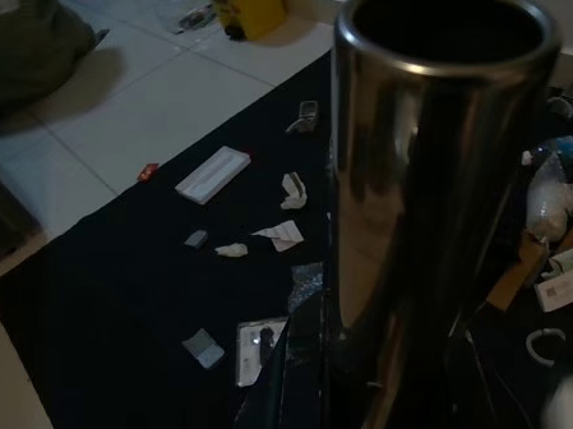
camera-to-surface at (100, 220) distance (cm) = 115.9
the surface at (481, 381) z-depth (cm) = 6.8
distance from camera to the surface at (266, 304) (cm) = 86.1
